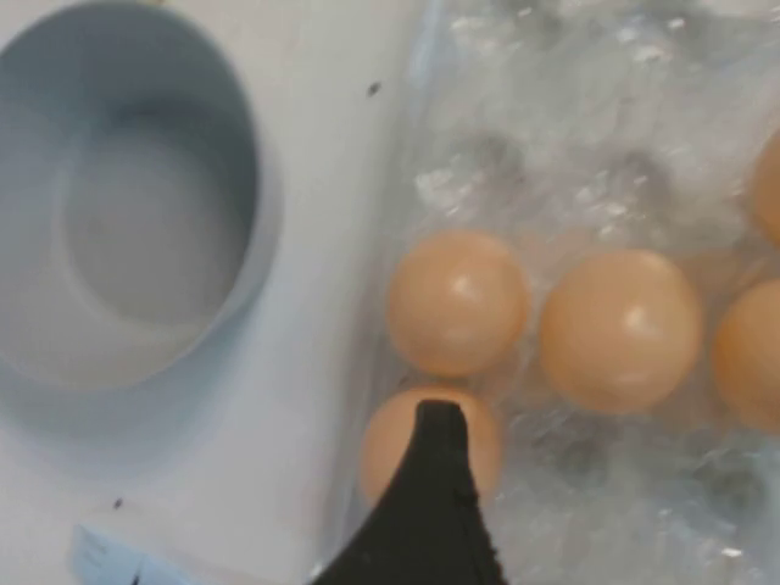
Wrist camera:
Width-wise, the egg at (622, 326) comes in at 0.045 m.
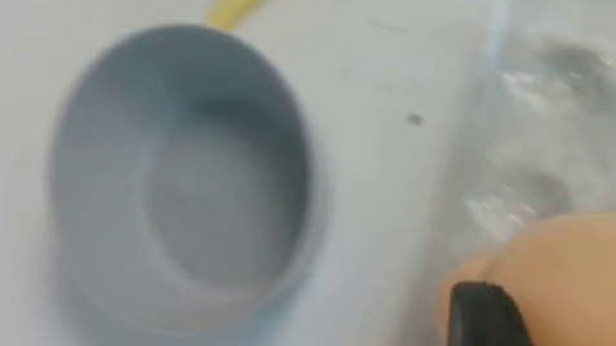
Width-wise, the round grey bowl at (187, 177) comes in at 0.114 m.
